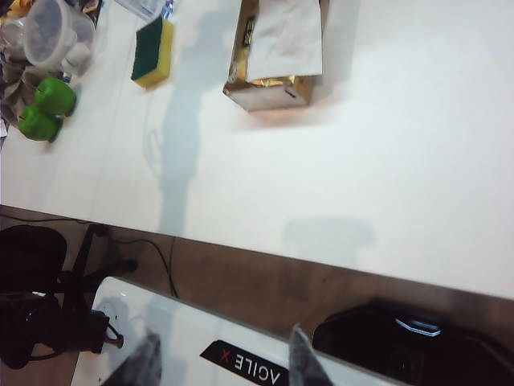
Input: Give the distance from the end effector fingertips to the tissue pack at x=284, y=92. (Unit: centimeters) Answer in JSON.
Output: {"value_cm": 34.6}
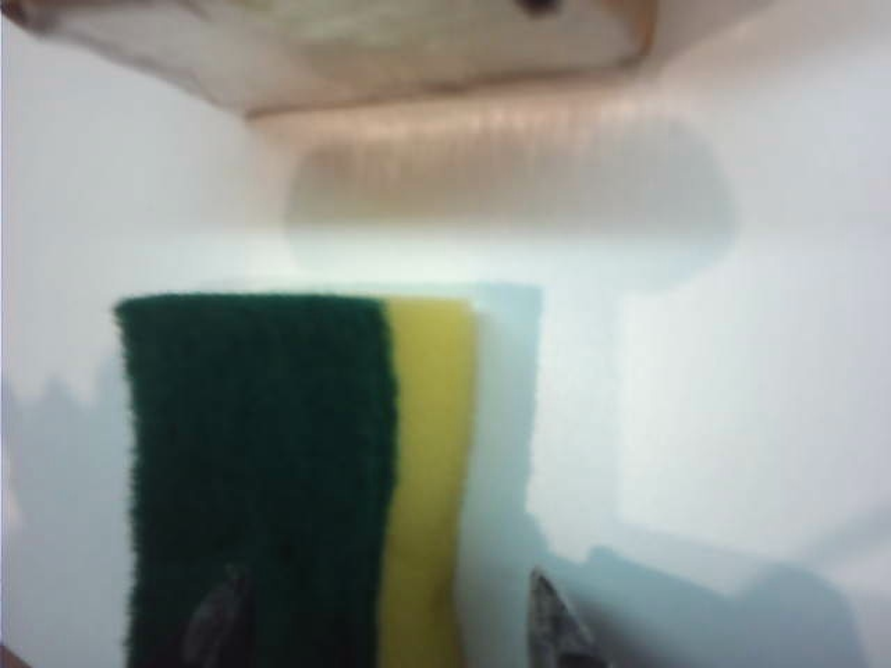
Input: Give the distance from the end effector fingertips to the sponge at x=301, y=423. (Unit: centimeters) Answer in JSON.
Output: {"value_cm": 3.1}
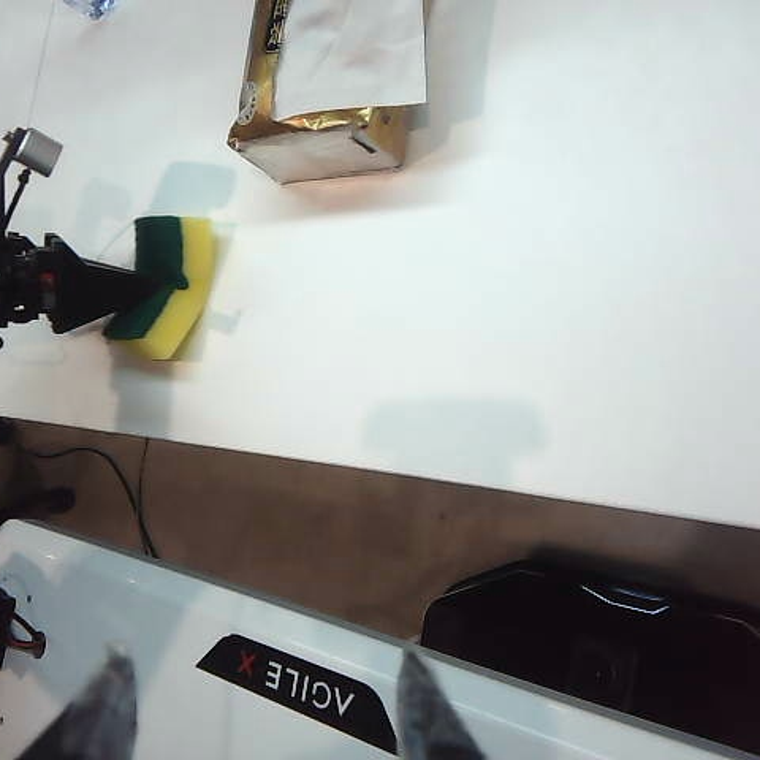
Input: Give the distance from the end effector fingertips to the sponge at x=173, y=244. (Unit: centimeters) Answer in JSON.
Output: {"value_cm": 44.7}
